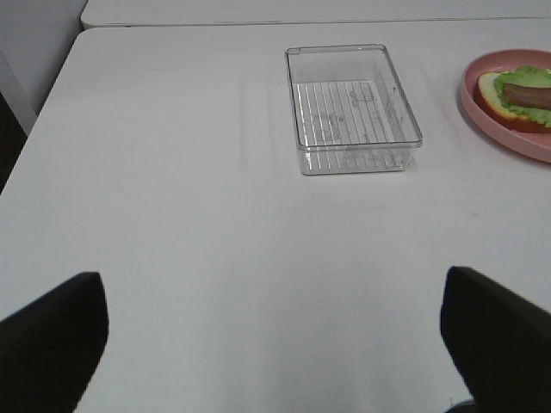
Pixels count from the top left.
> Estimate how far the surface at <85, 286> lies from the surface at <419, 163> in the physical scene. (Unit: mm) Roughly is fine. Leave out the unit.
447
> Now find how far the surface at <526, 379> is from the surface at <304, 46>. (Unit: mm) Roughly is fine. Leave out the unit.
624
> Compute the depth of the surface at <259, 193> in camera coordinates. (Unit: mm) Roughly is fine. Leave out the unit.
465
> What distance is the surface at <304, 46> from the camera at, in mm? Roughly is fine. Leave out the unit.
655
